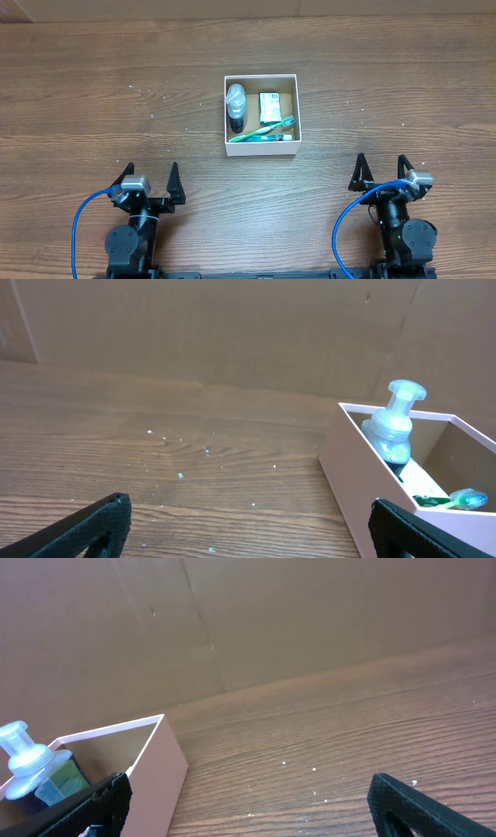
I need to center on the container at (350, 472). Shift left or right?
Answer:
right
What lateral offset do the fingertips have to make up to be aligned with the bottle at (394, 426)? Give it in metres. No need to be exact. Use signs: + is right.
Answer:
0.16
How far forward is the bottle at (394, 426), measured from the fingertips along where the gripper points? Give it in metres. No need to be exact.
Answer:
0.17
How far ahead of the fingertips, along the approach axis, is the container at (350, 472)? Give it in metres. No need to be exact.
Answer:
0.17
